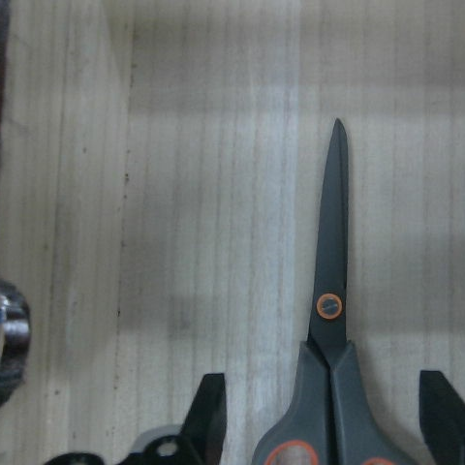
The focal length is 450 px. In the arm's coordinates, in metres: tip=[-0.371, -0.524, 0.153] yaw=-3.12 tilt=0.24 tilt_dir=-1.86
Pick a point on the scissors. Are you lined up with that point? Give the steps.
Scissors: pixel (328, 420)
Where the gripper would land: (311, 381)
Error right in the image ≈ 0.007 m
Error up in the image ≈ -0.016 m
Image right, in the arm's axes = (cos(yaw), sin(yaw)) = (cos(-3.12), sin(-3.12)) = (-1.000, -0.022)
Image up, in the arm's axes = (-sin(yaw), cos(yaw)) = (0.022, -1.000)
Move = error right · image right + error up · image up = 0.007 · (-1.000, -0.022) + (-0.016) · (0.022, -1.000) = (-0.007, 0.016) m
New position = tip + move = (-0.371, -0.524) + (-0.007, 0.016) = (-0.378, -0.508) m
Length of the move = √((-0.007)² + 0.016²) = 0.017 m
Lined up (within 0.02 m)? 0.017 < 0.02, so yes
